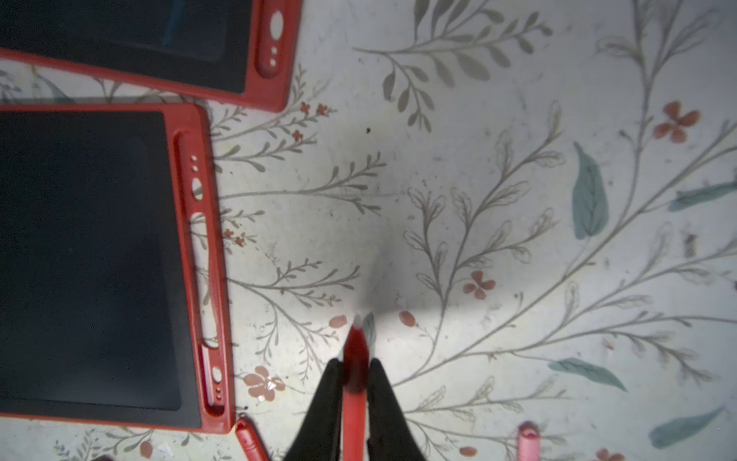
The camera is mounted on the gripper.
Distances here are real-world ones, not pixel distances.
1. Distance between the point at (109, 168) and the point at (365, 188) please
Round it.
The distance of the point at (109, 168) from the point at (365, 188) is about 4 inches.
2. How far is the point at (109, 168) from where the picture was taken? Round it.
The camera's distance to the point at (109, 168) comes out to 4 inches.
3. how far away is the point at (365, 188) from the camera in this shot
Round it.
The distance between the lens and the point at (365, 188) is 4 inches.
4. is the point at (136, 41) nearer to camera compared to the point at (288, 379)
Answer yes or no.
yes
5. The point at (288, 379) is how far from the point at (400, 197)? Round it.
The point at (288, 379) lies at a distance from the point at (400, 197) of about 4 inches.
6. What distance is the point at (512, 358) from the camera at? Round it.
The depth of the point at (512, 358) is 4 inches.
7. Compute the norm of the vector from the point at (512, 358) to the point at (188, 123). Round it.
The point at (512, 358) and the point at (188, 123) sit about 6 inches from each other.
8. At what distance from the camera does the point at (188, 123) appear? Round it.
The depth of the point at (188, 123) is 4 inches.
